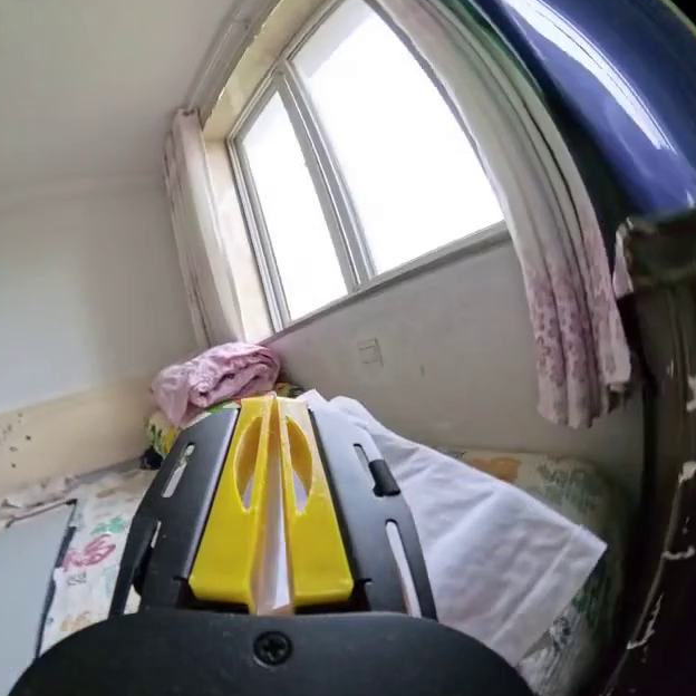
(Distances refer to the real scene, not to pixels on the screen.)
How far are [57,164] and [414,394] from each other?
3.930 meters

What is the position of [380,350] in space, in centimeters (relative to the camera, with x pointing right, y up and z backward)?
(15.4, -0.9, -149.2)

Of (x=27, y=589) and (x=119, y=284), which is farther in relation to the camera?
(x=119, y=284)

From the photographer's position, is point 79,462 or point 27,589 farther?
point 79,462

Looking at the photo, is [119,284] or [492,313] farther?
[119,284]

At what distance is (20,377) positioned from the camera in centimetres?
194.0

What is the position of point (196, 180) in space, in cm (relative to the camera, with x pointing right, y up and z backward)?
(-122.2, 153.3, -240.1)

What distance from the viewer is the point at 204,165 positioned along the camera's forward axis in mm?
2431

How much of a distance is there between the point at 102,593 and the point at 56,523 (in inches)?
43.50

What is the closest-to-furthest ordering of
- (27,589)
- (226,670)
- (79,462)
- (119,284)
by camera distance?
(226,670) < (27,589) < (79,462) < (119,284)

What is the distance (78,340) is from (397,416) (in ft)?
9.940

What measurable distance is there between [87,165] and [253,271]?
2.364 metres

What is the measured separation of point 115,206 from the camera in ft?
9.082

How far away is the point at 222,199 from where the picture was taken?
251.5 centimetres

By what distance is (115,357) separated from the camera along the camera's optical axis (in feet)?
8.523

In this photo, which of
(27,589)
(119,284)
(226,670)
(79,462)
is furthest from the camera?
(119,284)

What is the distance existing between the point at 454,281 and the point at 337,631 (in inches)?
47.22

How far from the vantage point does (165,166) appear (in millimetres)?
2861

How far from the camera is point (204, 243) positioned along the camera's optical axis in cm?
240.8

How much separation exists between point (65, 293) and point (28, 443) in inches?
61.45

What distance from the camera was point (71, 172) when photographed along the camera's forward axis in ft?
7.616

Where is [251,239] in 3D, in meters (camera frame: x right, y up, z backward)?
(-0.793, 0.965, -2.606)

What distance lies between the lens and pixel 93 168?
2.474m
